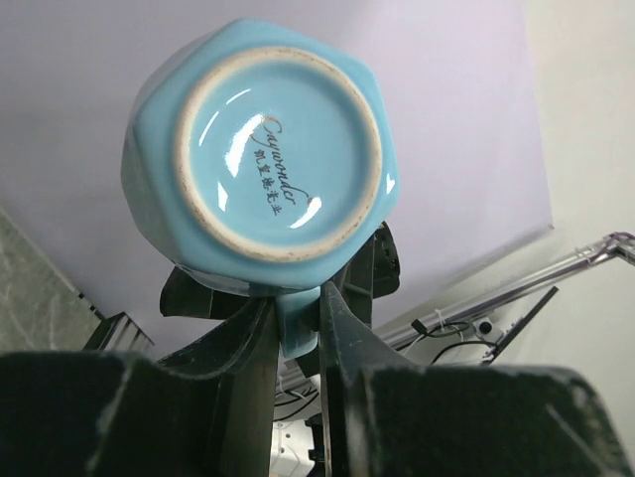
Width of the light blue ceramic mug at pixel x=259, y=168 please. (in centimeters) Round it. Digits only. 7
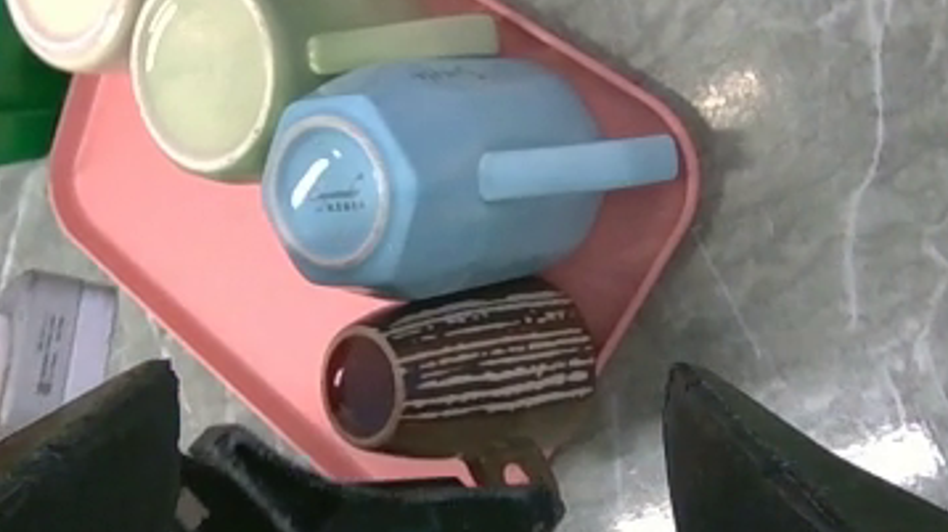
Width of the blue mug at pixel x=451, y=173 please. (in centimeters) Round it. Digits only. 8
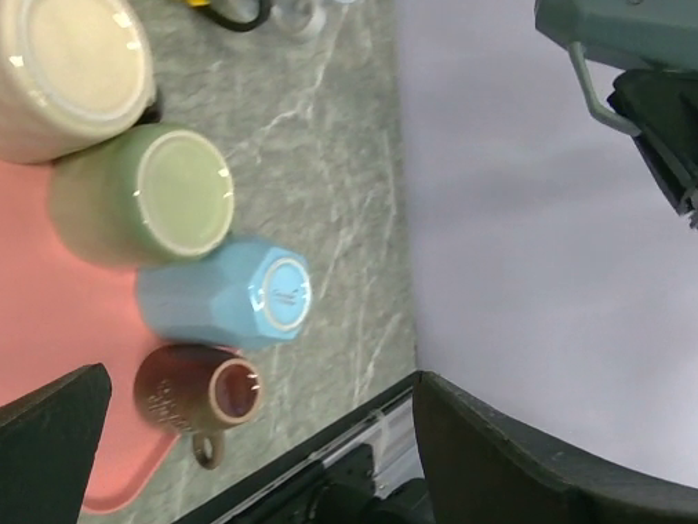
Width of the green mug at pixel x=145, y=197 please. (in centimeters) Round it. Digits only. 8
